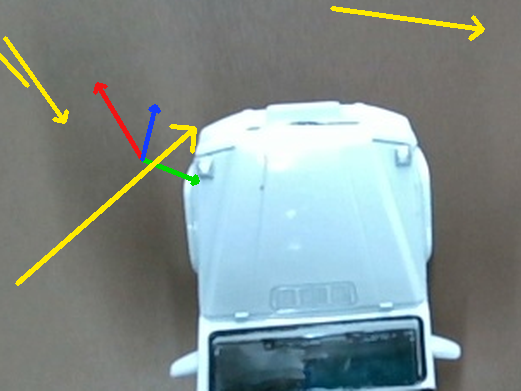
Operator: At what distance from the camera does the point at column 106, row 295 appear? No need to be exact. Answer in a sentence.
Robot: The depth of the point at column 106, row 295 is 168 millimeters.
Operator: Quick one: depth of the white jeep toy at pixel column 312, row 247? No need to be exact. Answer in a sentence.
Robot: The depth at the white jeep toy at pixel column 312, row 247 is 129 millimeters.
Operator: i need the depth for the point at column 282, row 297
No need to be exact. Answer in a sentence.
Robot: The point at column 282, row 297 appears at a camera distance of 129 millimeters.
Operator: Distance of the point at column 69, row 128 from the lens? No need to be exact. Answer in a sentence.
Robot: The point at column 69, row 128 is at a depth of 163 millimeters.
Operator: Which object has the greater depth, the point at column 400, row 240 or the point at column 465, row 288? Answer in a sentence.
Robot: Between the point at column 400, row 240 and the point at column 465, row 288, the one lying at greater depth is the point at column 465, row 288.
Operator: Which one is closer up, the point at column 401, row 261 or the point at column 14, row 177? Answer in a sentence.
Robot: Between the point at column 401, row 261 and the point at column 14, row 177, the one more in the foreground is the point at column 401, row 261.
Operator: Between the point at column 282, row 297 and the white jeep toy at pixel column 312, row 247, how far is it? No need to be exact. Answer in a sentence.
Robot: Measured in 3D, the distance from the white jeep toy at pixel column 312, row 247 to the point at column 282, row 297 is 11 millimeters.
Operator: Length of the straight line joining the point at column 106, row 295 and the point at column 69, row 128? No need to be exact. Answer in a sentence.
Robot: The point at column 106, row 295 and the point at column 69, row 128 are 41 millimeters apart.
